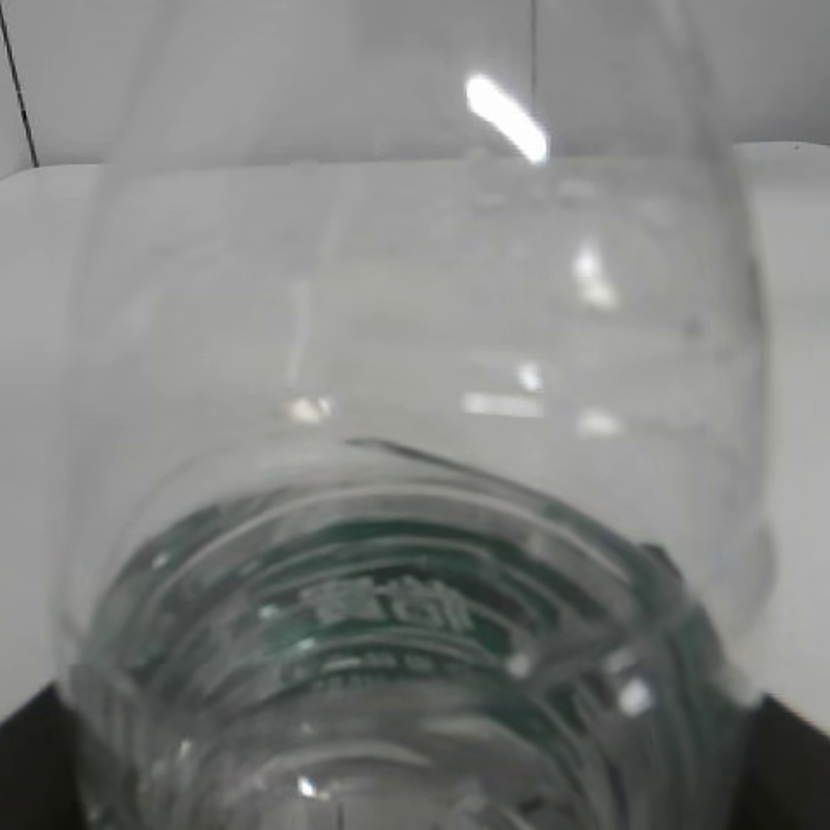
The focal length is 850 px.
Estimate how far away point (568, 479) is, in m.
0.264
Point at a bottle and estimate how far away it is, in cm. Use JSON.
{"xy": [514, 388], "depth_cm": 31.8}
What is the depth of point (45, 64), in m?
0.666
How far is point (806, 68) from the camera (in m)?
0.606
